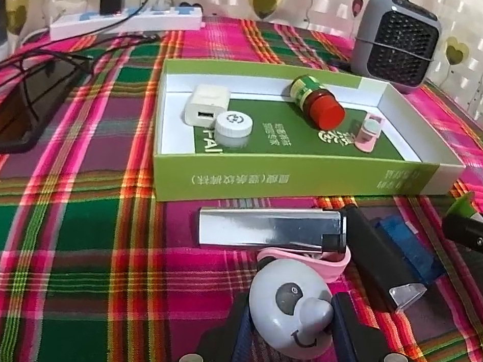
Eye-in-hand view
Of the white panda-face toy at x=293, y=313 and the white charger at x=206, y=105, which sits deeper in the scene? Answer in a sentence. Comparing how far the white panda-face toy at x=293, y=313 and the white charger at x=206, y=105 are from the camera, the farther is the white charger.
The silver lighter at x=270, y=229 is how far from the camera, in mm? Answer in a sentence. Measured from the camera, the silver lighter at x=270, y=229 is 157 mm away.
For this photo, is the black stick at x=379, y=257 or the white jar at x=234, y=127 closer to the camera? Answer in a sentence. Of the black stick at x=379, y=257 and the white jar at x=234, y=127, the camera is closer to the black stick.
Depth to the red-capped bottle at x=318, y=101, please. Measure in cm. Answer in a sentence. The red-capped bottle at x=318, y=101 lies at roughly 25.6 cm from the camera.
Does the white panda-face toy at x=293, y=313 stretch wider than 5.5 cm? No.
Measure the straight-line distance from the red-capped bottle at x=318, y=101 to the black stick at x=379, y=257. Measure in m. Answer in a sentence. distance from the red-capped bottle at x=318, y=101 to the black stick at x=379, y=257 is roughly 0.157 m
